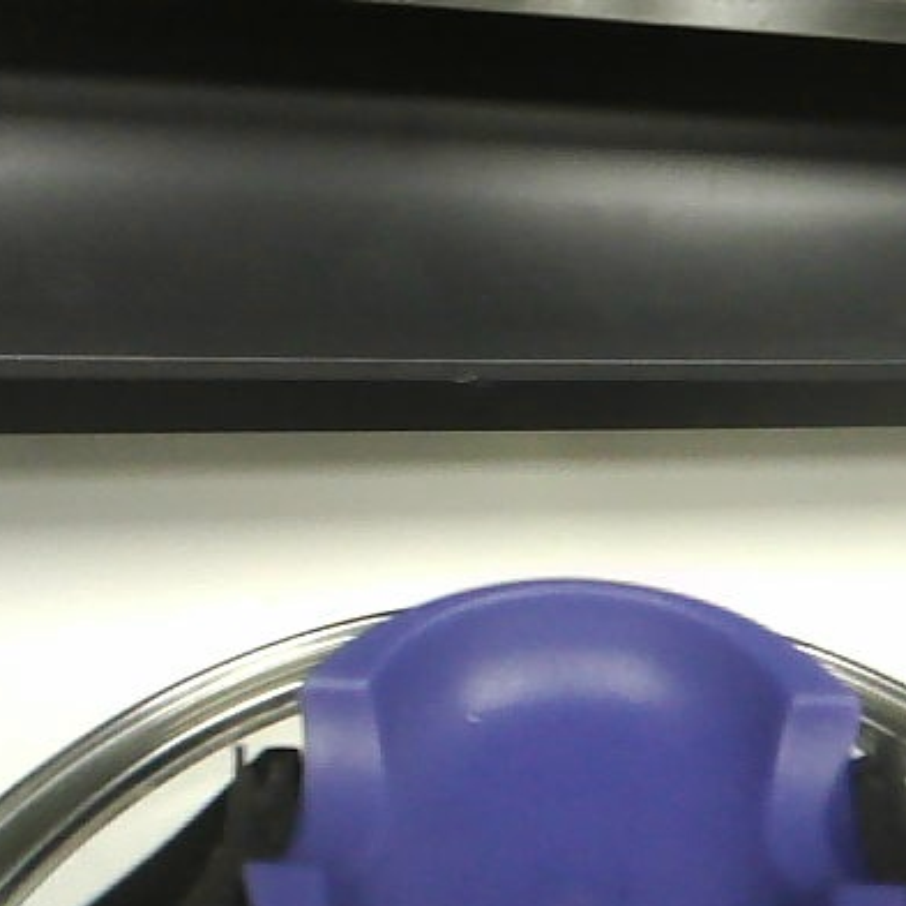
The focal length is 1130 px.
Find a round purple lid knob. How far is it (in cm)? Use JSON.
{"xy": [565, 881], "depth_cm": 10.9}
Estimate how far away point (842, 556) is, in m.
0.46
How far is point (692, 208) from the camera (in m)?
0.38
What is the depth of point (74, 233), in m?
0.33
